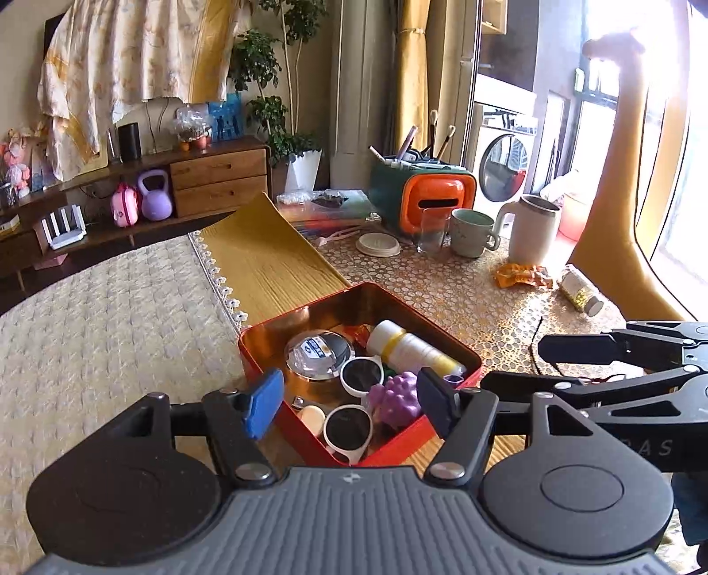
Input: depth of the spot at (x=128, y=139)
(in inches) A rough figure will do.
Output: About 53 inches.
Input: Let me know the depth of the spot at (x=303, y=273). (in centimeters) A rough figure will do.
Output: That's 53 centimeters.
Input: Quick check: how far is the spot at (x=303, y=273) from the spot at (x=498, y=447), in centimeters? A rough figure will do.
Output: 39 centimeters or so.
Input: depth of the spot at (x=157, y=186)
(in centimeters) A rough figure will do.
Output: 143 centimeters or so.
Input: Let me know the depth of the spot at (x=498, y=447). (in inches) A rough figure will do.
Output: 11 inches.
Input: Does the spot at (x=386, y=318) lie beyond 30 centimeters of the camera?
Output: Yes
